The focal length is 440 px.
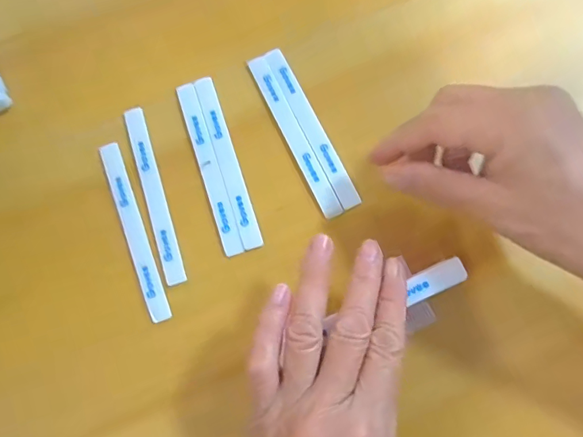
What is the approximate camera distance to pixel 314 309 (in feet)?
0.687

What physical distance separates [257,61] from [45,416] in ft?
1.117

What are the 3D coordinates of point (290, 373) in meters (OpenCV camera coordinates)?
(0.000, 0.071, 0.200)

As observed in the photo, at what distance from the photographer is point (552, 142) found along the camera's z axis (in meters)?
0.187

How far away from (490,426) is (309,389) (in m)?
0.126

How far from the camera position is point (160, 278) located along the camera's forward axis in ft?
0.892

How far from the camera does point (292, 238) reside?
10.79 inches

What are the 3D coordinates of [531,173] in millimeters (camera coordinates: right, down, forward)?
(103, -19, 188)

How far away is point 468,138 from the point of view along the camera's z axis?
0.208m

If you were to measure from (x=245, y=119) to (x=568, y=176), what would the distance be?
0.617 ft

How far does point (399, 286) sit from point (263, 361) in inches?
3.10

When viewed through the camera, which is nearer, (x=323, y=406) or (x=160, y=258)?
(x=323, y=406)

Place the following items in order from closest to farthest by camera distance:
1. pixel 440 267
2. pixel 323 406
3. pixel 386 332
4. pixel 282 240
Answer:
pixel 323 406 → pixel 386 332 → pixel 440 267 → pixel 282 240

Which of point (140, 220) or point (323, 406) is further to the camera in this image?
point (140, 220)

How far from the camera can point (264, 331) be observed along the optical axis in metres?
0.203

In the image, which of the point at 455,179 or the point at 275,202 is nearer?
the point at 455,179

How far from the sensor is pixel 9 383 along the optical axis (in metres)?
0.357

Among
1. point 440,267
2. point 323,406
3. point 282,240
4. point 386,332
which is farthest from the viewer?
point 282,240

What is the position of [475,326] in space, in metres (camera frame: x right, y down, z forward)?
(0.111, 0.065, 0.264)

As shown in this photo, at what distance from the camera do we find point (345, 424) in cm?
18.1

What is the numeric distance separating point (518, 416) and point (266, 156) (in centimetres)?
21.3

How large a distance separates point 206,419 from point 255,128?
0.594 feet

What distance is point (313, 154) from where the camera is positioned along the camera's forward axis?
283 millimetres
